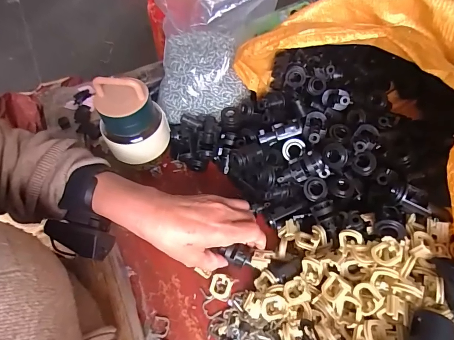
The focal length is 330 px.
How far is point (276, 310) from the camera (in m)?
0.323
